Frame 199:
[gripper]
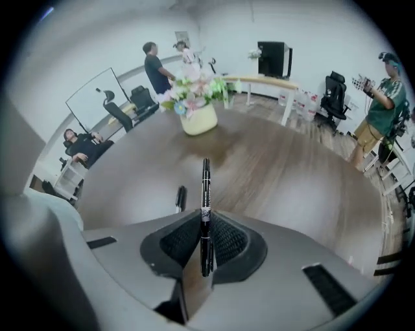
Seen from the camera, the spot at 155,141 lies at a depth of 36 cm.
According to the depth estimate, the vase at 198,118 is 28 cm from the camera.
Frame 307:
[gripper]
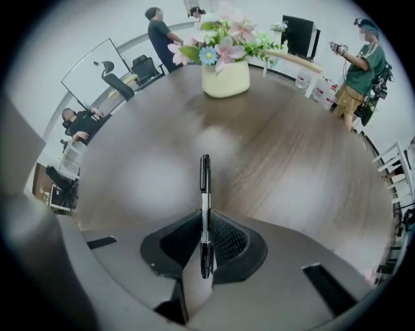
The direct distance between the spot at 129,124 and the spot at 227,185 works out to 35 cm.
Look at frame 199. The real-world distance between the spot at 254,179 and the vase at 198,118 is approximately 23 cm.
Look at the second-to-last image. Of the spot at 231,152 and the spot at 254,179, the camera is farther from the spot at 231,152.
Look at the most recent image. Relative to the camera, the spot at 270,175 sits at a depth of 13 cm.
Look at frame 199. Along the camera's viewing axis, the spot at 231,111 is 38 cm out.
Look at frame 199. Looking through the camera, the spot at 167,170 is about 26 cm away.
